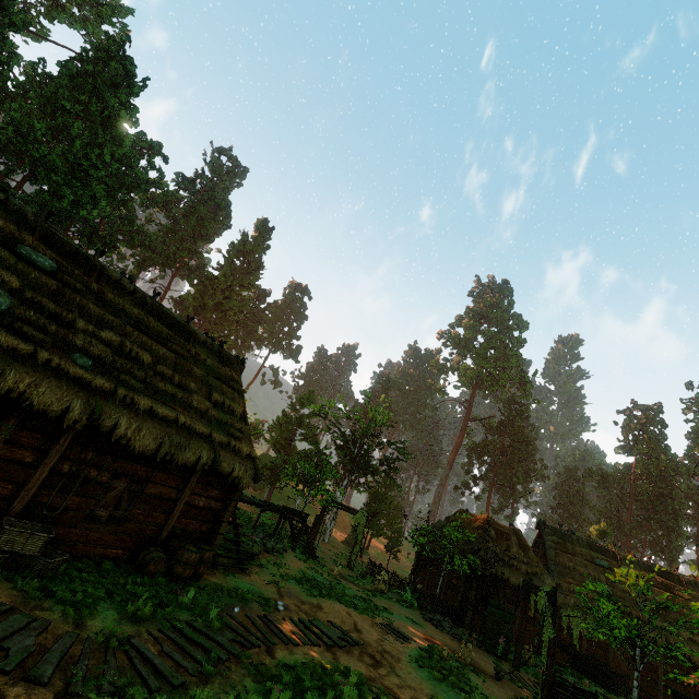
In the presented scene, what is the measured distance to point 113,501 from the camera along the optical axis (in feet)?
31.2

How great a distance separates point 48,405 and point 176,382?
4.19 meters

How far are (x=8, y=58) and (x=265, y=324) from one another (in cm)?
4370

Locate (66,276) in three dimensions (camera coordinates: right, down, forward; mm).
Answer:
(-8261, -2117, 10188)

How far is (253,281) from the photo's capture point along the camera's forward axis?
53.8 m

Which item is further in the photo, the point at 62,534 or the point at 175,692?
the point at 62,534

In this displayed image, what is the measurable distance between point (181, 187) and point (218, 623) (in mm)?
64812

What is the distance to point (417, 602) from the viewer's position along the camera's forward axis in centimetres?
2003

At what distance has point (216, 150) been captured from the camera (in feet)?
195

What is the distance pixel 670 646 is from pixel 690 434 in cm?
7139

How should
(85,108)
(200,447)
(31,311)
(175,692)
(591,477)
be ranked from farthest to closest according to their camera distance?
(591,477) → (85,108) → (200,447) → (31,311) → (175,692)

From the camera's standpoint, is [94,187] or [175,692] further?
[94,187]

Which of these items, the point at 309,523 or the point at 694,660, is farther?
the point at 309,523

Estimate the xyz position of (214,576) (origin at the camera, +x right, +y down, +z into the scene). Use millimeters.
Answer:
(-4604, 7736, 11930)

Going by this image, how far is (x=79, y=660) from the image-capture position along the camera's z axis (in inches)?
220

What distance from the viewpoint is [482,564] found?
20.8 meters

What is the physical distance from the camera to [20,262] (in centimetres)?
909

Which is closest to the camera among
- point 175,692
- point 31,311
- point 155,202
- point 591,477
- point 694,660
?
point 175,692

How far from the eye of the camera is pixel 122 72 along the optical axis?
3111 centimetres

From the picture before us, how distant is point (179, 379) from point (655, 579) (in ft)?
111

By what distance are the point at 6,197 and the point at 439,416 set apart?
7242 centimetres

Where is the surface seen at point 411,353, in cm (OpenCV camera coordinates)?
(1355, 84, 7675)

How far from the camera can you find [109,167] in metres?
33.4
